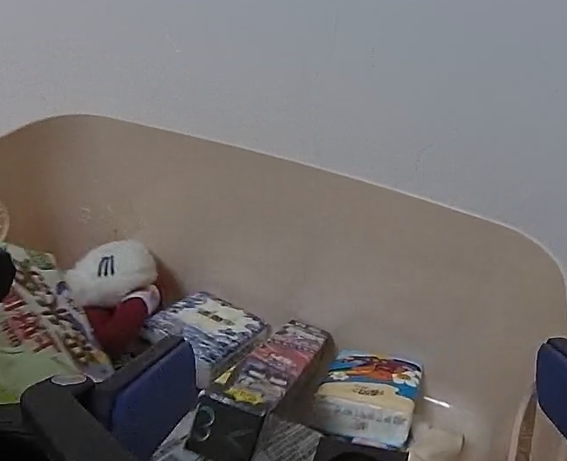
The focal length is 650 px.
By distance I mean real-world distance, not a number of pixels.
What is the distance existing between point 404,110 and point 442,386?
6.05 inches

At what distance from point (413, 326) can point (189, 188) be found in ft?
0.416

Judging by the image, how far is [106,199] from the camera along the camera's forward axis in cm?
33.5

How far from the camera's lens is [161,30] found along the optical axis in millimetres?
376

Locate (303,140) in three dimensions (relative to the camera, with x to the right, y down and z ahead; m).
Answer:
(0.012, -0.054, 0.387)

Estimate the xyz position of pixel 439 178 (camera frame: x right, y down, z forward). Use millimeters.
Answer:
(91, -30, 374)

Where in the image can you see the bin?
(291, 179)

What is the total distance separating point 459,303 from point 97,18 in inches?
10.87

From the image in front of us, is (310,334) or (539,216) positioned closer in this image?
(310,334)

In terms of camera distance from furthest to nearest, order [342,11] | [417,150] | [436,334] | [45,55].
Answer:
[45,55], [417,150], [342,11], [436,334]

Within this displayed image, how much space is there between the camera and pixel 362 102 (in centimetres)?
36.4

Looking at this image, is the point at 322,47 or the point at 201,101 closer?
the point at 322,47

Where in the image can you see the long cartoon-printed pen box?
(284,356)

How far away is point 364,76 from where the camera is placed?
13.96 inches

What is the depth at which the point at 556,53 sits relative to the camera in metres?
0.314

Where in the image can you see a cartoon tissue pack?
(370, 387)

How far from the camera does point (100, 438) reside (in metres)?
0.081

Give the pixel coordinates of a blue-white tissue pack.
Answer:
(214, 318)

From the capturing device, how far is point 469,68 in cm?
33.4

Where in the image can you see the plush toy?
(114, 271)

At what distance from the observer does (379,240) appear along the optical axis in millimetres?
290

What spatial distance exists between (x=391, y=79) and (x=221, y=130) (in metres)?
0.112
